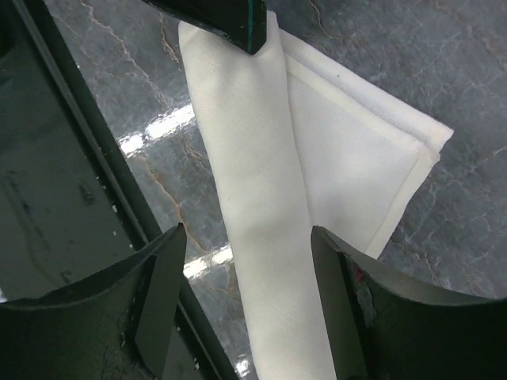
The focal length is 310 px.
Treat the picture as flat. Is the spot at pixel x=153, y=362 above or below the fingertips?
In the picture, the spot at pixel x=153, y=362 is below the fingertips.
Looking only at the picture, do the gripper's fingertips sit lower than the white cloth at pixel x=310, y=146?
Yes.
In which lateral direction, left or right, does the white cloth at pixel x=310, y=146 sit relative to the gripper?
Hmm, right.
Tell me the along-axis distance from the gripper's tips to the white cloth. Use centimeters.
7.5 cm in the pointing direction.
